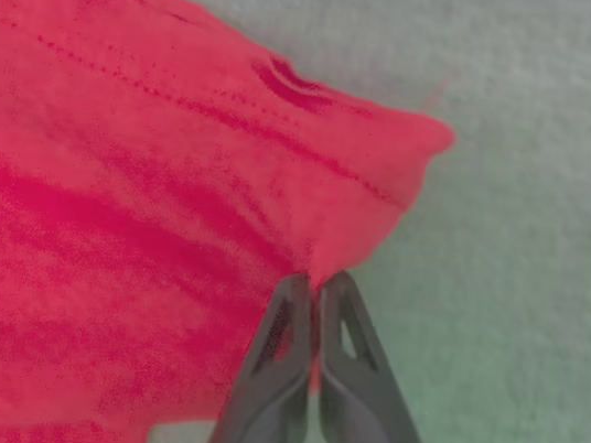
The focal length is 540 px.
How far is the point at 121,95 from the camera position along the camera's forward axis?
131mm

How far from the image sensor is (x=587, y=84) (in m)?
0.138

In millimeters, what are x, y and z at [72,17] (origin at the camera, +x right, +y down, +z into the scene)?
(-54, -49, 128)

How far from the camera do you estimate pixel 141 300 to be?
12.8cm

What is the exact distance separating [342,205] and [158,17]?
0.063m

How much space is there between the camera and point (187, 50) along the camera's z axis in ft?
0.419

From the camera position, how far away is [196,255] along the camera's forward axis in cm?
12.9

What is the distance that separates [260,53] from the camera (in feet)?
0.421

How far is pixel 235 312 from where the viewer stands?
127 millimetres

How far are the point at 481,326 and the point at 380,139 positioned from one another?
53 mm

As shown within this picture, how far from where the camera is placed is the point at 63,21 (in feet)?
0.422

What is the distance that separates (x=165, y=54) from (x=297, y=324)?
2.97 inches

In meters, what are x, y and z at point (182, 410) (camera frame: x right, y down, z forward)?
(-0.025, 0.043, 0.125)

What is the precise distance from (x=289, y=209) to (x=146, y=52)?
0.168 feet

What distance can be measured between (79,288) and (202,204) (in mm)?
35

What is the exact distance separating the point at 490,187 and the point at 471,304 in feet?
0.097

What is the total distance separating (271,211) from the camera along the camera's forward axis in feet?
0.417

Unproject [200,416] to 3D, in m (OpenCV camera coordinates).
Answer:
(-0.021, 0.044, 0.124)
